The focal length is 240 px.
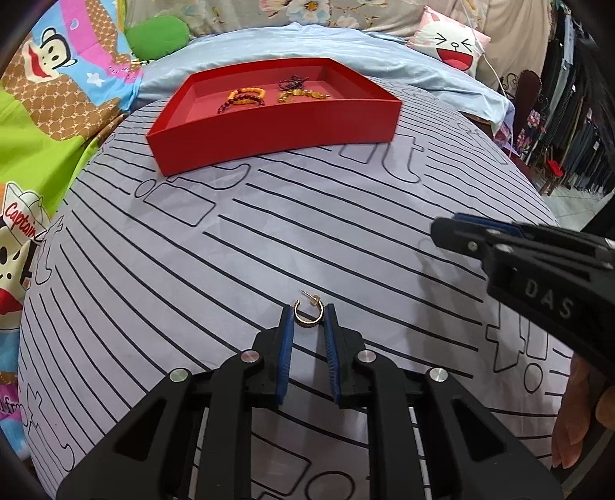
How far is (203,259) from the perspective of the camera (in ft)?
0.487

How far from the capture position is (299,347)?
0.392 feet

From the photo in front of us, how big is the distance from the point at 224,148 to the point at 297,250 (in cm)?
12.0

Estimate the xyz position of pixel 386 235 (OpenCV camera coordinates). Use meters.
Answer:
(0.056, -0.011, 0.162)

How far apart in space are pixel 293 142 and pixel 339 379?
19.8 centimetres

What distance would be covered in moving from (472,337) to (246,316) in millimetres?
143

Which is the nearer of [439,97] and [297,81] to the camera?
[297,81]

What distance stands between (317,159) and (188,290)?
6.08 inches

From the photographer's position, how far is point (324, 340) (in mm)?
122

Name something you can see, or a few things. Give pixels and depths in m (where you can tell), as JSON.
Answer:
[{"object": "gold hoop earring", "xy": [308, 314]}, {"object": "red tray", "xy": [231, 146], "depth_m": 0.190}]

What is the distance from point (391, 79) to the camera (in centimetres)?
46.7

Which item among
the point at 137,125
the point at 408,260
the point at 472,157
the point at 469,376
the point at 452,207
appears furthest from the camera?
the point at 137,125

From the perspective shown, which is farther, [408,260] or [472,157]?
[472,157]

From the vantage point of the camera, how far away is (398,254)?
6.04 inches

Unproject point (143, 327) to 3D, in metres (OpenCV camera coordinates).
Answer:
(-0.106, 0.050, 0.120)

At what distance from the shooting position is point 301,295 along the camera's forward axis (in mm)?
137

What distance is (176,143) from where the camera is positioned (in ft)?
0.550

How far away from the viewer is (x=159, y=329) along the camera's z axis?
120 mm
